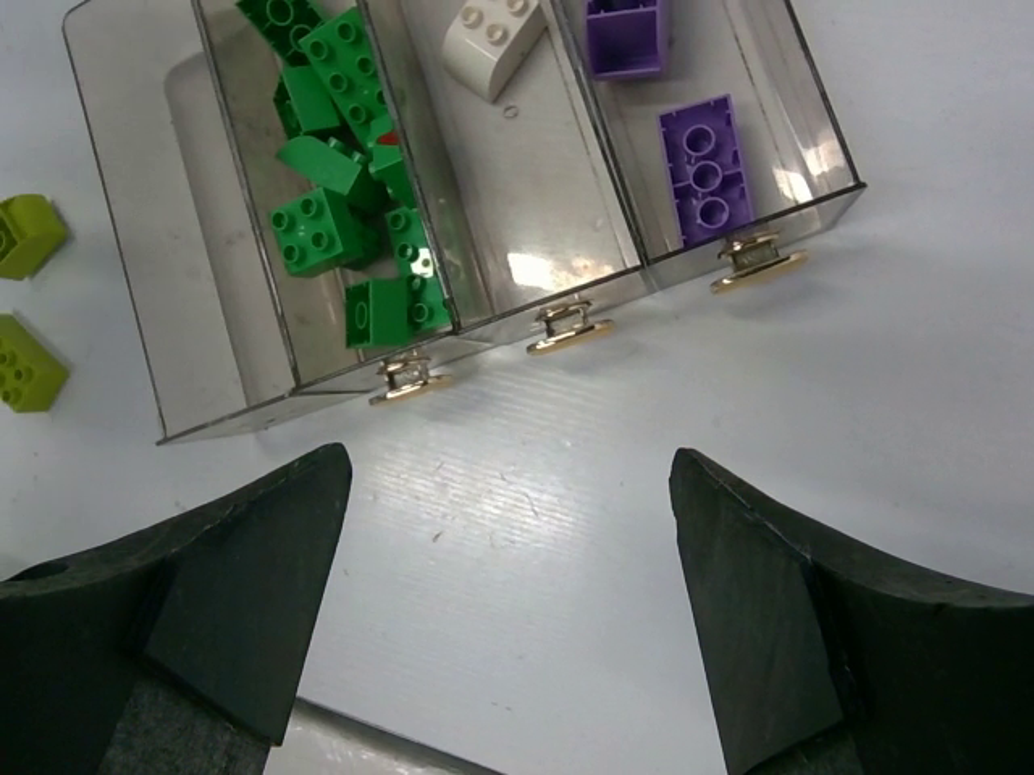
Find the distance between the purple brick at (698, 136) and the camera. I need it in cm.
About 27.4 cm.
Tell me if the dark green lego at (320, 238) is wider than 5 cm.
no
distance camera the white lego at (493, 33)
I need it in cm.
Estimated at 29.6 cm.
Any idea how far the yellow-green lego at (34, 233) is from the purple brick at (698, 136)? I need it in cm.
I get 38.6 cm.
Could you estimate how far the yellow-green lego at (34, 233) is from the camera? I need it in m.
Somewhere near 0.378 m.
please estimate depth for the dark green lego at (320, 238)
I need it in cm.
About 28.9 cm.
